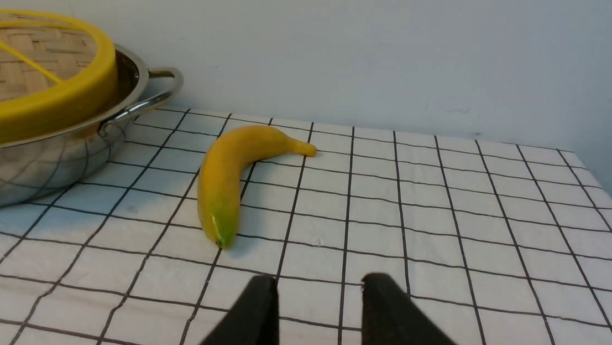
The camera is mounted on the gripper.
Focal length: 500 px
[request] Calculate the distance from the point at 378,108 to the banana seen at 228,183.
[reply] Roughly 23.4 centimeters.
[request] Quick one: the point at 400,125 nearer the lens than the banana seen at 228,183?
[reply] No.
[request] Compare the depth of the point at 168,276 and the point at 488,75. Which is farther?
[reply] The point at 488,75.
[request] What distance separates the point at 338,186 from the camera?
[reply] Roughly 46.8 centimeters.
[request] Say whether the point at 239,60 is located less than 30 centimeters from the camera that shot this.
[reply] No.
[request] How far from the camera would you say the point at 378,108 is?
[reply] Roughly 56.9 centimeters.
